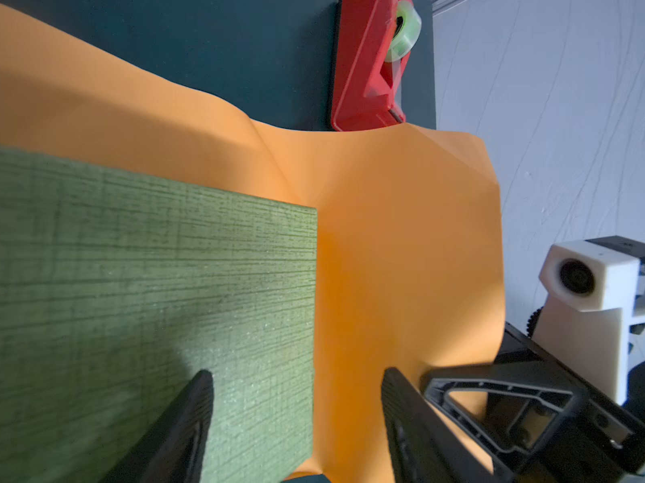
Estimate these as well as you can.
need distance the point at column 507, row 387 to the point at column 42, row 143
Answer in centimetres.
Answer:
Estimated: 26.8 cm.
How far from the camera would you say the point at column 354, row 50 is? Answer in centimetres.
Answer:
The camera is 27.9 cm from the point at column 354, row 50.
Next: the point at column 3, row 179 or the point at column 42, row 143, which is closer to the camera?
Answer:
Pretty sure it's the point at column 3, row 179.
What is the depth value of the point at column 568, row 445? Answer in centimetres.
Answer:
Roughly 16.6 cm from the viewpoint.
